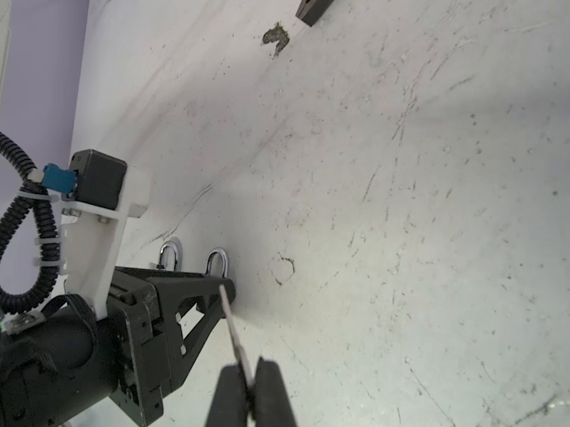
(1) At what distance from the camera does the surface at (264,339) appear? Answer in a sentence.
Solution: Relative to the camera, the surface at (264,339) sits at a depth of 0.269 m.
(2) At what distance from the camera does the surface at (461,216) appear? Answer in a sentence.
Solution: Relative to the camera, the surface at (461,216) sits at a depth of 0.187 m.
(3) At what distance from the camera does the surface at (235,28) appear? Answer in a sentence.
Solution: Relative to the camera, the surface at (235,28) sits at a depth of 0.317 m.
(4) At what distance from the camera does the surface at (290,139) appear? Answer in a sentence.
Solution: Relative to the camera, the surface at (290,139) sits at a depth of 0.263 m.
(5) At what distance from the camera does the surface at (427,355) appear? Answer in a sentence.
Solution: Relative to the camera, the surface at (427,355) sits at a depth of 0.195 m.
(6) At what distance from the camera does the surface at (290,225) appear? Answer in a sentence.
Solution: Relative to the camera, the surface at (290,225) sits at a depth of 0.259 m.
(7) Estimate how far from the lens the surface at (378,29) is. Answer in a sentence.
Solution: The range from the camera to the surface at (378,29) is 0.220 m.
